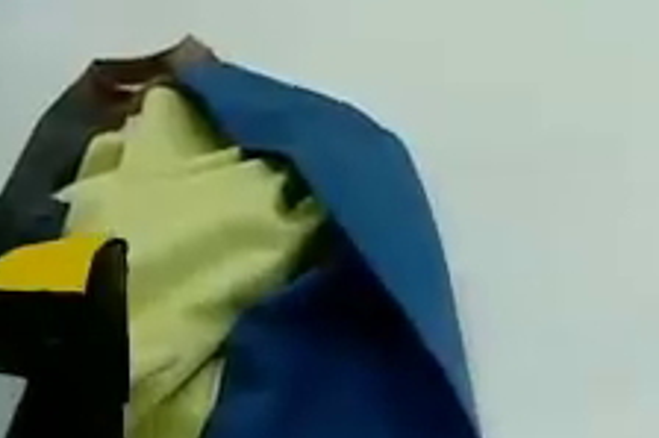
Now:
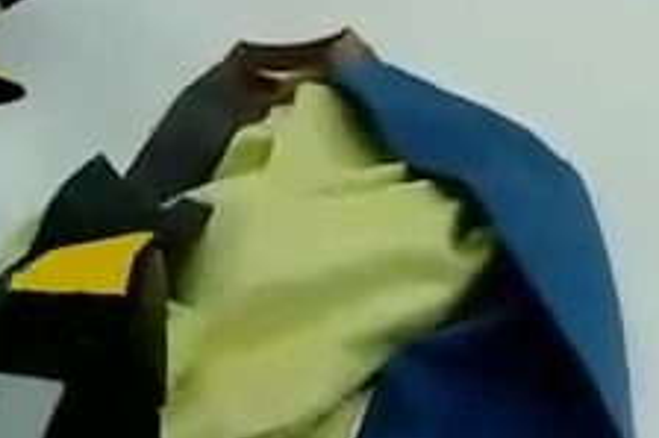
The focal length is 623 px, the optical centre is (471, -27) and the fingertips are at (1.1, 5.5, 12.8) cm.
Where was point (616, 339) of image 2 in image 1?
[444, 292]
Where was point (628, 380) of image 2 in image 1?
[463, 333]
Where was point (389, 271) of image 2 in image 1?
[224, 242]
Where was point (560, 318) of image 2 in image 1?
[381, 271]
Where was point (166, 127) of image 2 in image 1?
[33, 146]
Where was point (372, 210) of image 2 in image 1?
[207, 190]
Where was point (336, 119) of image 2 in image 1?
[179, 117]
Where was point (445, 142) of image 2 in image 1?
[274, 124]
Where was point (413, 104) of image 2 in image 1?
[246, 95]
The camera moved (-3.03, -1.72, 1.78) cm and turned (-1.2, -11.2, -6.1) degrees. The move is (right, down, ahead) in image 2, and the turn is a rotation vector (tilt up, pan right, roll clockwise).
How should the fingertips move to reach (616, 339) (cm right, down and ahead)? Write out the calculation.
Match in image 1: (444, 292)
Lens distortion: too large to triangulate
Depth by eye ≈ 17.4 cm
Right of the camera ≈ 4.7 cm
Down from the camera ≈ 12.0 cm
Offset = (right, down, depth) - fingertips = (4.7, 12.0, 17.4) - (1.1, 5.5, 12.8) = (3.6, 6.5, 4.6) cm
Would the fingertips close on that exact spot? no
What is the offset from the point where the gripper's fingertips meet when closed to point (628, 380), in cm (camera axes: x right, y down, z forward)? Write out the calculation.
Match in image 1: (463, 333)
Lens distortion: too large to triangulate
Depth by eye ≈ 16.8 cm
Right of the camera ≈ 5.2 cm
Down from the camera ≈ 13.4 cm
Offset = (right, down, depth) - fingertips = (5.2, 13.4, 16.8) - (1.1, 5.5, 12.8) = (4.1, 7.9, 4.0) cm
Would the fingertips close on that exact spot? no
